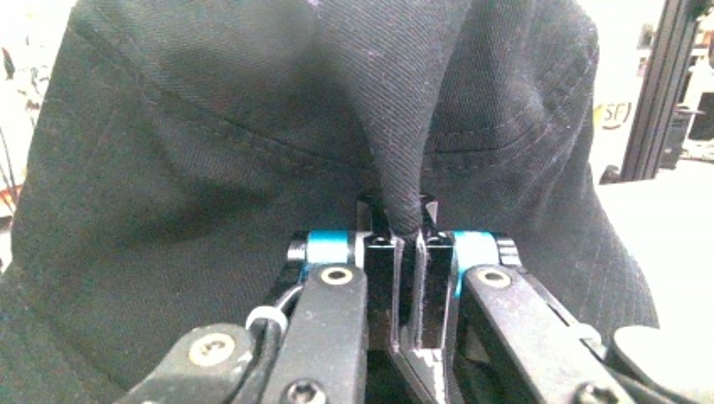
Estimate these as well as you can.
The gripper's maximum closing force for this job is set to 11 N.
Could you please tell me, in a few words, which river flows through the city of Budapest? The Danube
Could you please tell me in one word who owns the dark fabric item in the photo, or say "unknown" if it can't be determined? Unknown
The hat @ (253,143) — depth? 11.4 cm.
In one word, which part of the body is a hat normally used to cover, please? Head
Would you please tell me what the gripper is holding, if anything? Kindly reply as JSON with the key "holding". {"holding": "black hat"}
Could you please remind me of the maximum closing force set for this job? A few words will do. 11 N
